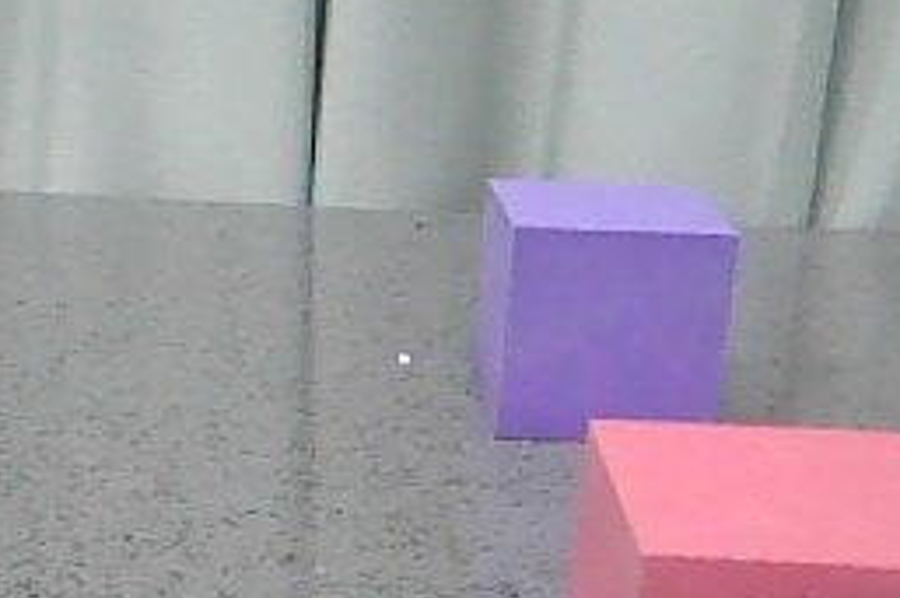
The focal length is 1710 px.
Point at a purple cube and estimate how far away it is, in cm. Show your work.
Location: (604, 274)
Edge pixels: (486, 306), (730, 317)
Apparent span = sqrt((730 - 486)^2 + (317 - 306)^2) = 244 px
Real span ≈ 6.6 cm
Depth = focal length * real span / apparent span = 1710 * 6.6 / 244 = 46.3 cm
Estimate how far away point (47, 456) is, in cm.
44.0
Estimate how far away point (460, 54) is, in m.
0.709
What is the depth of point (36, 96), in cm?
70.5
